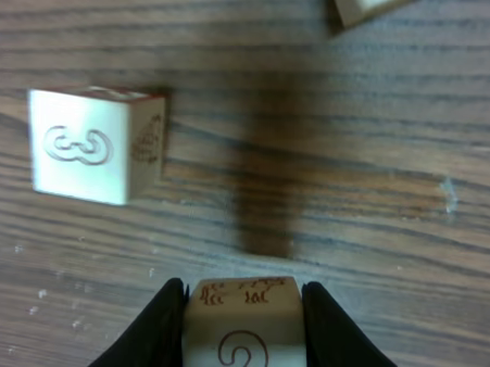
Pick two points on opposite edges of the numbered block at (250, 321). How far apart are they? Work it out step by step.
Actual size ≈ 2.7 cm
Edges: (184, 321), (303, 321)
Apparent size = 303 - 184 = 119 px
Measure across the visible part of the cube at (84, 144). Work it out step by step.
Actual size ≈ 4.0 cm
Edges: (30, 140), (162, 150)
Apparent size = sqrt((162 - 30)^2 + (150 - 140)^2) = 132 px
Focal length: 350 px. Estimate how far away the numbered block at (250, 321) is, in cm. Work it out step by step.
Distance from the camera = focal length * actual size / apparent size = 350 * 2.7 / 119 = 7.9 cm
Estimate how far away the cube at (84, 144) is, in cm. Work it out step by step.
Distance from the camera = focal length * actual size / apparent size = 350 * 4.0 / 132 = 10.6 cm
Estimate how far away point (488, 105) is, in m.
0.11
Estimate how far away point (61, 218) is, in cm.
14.3
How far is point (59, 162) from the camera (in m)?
0.10
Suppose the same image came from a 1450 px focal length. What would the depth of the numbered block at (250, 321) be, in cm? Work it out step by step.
Distance from the camera = focal length * actual size / apparent size = 1450 * 2.7 / 119 = 32.9 cm
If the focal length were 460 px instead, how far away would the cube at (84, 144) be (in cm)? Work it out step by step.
Distance from the camera = focal length * actual size / apparent size = 460 * 4.0 / 132 = 13.9 cm
